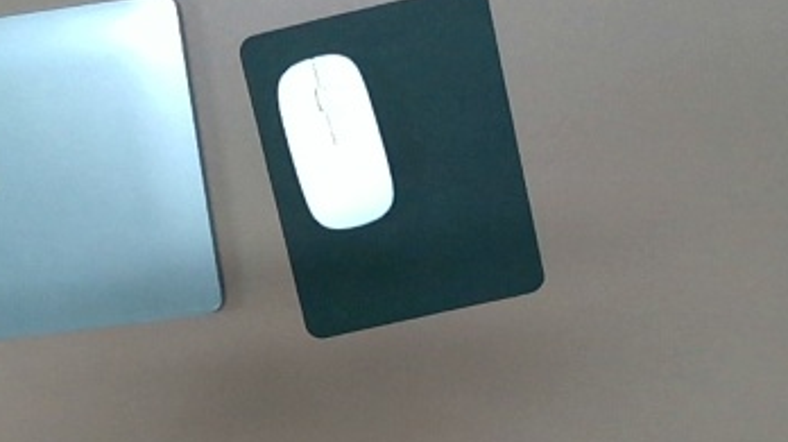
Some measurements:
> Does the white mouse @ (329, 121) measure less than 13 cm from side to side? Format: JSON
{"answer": true}
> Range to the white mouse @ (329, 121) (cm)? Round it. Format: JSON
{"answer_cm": 57}
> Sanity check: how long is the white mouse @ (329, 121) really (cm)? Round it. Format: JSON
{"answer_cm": 11}
